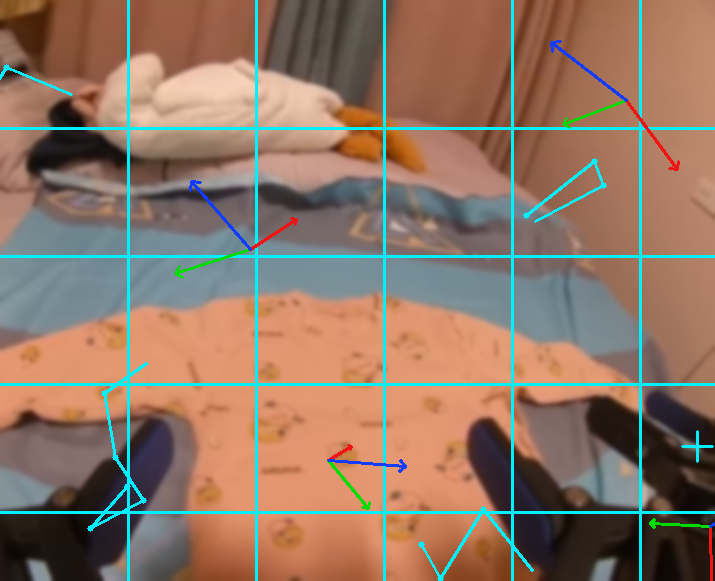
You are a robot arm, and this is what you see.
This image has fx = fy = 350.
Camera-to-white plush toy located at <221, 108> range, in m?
about 0.542 m

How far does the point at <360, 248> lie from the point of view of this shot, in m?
about 0.586 m

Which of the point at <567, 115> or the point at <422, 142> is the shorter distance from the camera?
the point at <422, 142>

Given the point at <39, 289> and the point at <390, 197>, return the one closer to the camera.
the point at <39, 289>

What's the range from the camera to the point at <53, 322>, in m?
about 0.290 m

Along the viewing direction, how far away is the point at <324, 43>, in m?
about 1.093 m

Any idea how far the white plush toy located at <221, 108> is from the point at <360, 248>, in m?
about 0.362 m

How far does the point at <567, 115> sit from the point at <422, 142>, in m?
about 0.873 m

